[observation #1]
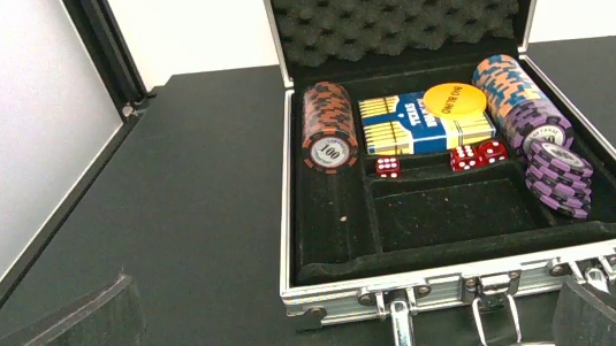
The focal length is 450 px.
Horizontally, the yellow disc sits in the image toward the right.
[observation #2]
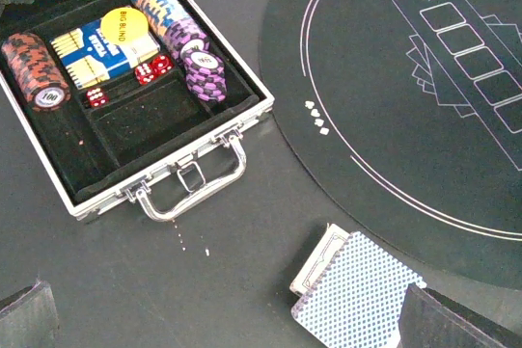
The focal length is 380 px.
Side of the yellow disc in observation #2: left.
